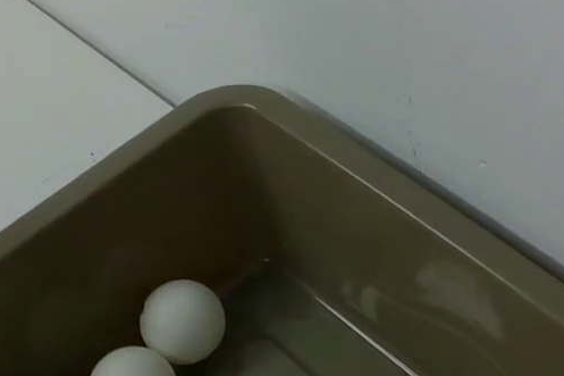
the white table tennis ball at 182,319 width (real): 4 centimetres
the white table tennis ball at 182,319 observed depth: 47 centimetres
